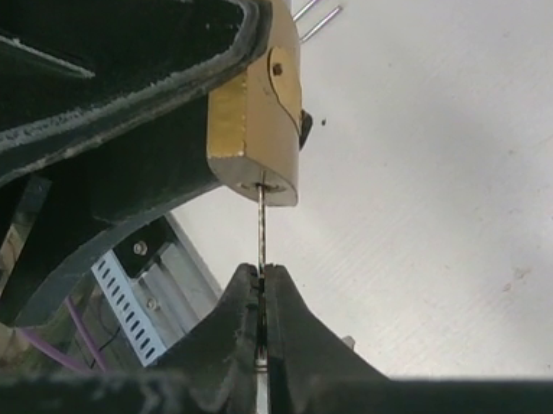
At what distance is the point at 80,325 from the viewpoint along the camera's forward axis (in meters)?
0.573

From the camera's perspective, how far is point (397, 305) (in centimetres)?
41.9

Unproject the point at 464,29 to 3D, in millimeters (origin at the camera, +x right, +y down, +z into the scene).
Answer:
(134, -127, 401)

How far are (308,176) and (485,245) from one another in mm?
149

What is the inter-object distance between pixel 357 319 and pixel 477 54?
0.214 m

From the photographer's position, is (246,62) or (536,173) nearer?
(246,62)

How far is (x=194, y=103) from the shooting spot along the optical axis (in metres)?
0.179

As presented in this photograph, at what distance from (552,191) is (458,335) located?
117 millimetres

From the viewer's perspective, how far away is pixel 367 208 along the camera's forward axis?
0.434m

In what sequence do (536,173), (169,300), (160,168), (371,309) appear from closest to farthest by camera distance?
1. (160,168)
2. (536,173)
3. (371,309)
4. (169,300)

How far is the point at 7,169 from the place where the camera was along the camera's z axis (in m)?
0.119

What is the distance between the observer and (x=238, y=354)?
86mm

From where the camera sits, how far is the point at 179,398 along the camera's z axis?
0.034 meters

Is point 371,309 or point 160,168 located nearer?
point 160,168

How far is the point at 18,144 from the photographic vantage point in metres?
0.115

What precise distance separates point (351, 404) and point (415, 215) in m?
0.393

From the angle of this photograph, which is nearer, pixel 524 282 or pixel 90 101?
pixel 90 101

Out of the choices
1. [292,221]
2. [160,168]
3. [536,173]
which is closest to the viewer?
[160,168]

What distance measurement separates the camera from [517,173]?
0.379m

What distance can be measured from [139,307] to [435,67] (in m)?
0.357

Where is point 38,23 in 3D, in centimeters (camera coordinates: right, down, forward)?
(-5.3, -4.1, 12.4)

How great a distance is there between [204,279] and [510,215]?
27.2cm

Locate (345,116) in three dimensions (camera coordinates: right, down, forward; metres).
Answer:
(0.055, -0.072, 0.447)
